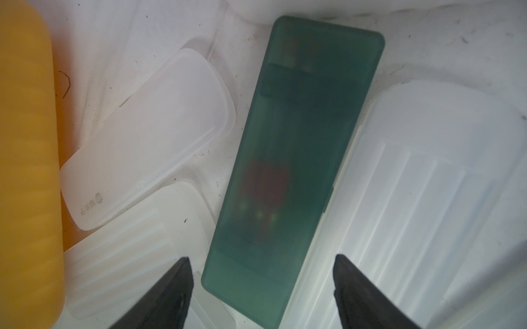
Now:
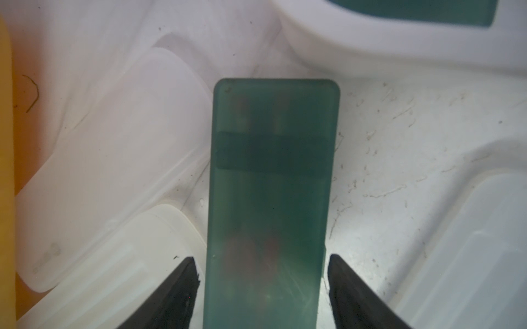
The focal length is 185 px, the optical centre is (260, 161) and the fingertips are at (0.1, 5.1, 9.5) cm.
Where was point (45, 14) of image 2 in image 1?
[71, 23]
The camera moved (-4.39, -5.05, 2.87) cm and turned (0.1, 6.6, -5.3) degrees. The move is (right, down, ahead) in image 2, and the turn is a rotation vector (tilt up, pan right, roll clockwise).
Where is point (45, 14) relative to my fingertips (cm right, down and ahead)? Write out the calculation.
In image 1: (71, 23)
Lens distortion: small, but non-square pixels can throw off triangulation
Depth by eye ~ 15.1 cm
Right of the camera ~ -17.6 cm
Down from the camera ~ -11.2 cm
Offset = (right, down, depth) - fingertips = (-17.6, -11.2, 15.1) - (0.1, 5.1, 9.5) = (-17.7, -16.3, 5.6) cm
Between the fingers? no
